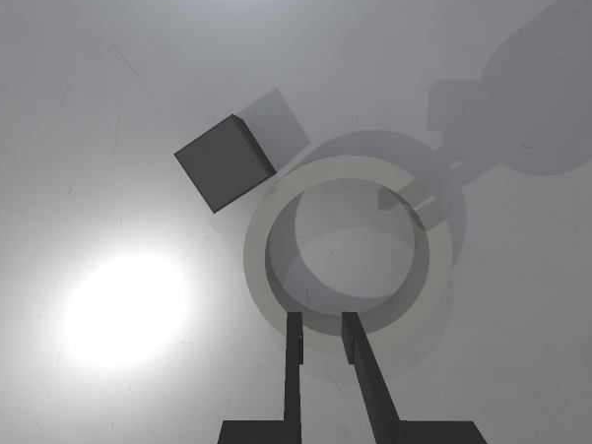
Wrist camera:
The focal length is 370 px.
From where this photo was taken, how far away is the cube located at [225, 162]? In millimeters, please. 160mm
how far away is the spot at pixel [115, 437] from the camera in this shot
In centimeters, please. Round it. 22cm
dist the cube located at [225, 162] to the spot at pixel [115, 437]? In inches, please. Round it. 7in
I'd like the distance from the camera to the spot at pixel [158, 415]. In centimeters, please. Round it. 22cm
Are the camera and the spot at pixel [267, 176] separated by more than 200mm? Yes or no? no
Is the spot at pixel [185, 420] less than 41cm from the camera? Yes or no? yes
